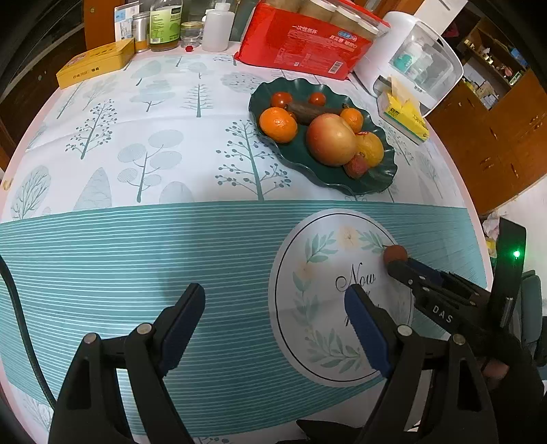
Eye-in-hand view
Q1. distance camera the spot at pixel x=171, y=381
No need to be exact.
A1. 5 inches

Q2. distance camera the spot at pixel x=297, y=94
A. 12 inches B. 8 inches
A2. A

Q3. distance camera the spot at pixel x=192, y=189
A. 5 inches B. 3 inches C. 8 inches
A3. C

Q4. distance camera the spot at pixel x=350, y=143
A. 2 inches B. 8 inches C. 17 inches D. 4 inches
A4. B

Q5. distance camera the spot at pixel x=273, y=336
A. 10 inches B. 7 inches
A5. B

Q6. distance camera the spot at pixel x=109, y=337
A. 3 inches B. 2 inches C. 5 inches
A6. C

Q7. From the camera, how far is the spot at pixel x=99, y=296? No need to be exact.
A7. 5 inches

